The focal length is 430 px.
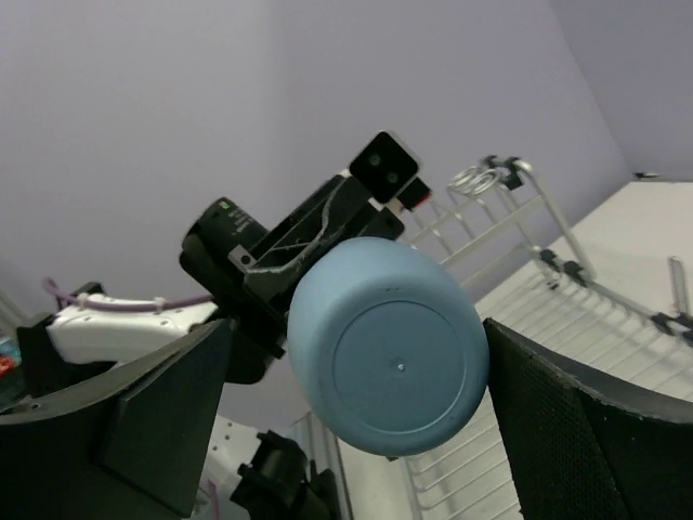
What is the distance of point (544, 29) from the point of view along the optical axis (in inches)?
29.17

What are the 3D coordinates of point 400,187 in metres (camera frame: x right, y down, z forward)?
(0.033, -0.058, 0.316)

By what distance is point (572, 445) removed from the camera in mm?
86

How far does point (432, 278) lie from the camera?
123 millimetres

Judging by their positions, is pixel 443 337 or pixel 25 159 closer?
pixel 443 337

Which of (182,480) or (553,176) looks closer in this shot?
(182,480)

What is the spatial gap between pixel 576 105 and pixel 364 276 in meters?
0.829

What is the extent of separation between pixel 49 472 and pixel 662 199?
0.828m

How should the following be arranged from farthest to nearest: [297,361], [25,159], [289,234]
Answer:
[25,159], [289,234], [297,361]

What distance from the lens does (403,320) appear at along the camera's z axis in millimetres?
121

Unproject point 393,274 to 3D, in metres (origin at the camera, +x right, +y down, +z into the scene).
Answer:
(0.011, 0.002, 0.121)

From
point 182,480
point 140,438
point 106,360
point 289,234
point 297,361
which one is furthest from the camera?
point 106,360

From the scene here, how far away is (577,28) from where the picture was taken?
70.8 cm

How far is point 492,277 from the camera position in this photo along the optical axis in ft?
2.664

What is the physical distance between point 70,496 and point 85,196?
2.468 feet

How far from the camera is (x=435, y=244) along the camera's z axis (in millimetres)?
795

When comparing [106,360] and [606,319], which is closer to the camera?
[106,360]

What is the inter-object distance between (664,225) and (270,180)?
0.619 metres

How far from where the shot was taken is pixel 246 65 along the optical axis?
0.686 metres

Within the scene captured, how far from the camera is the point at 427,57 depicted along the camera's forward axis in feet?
2.375

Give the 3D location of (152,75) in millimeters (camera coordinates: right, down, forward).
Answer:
(-323, -304, 670)

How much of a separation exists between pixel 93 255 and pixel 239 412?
0.385m

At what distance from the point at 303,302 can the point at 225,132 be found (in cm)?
64.3
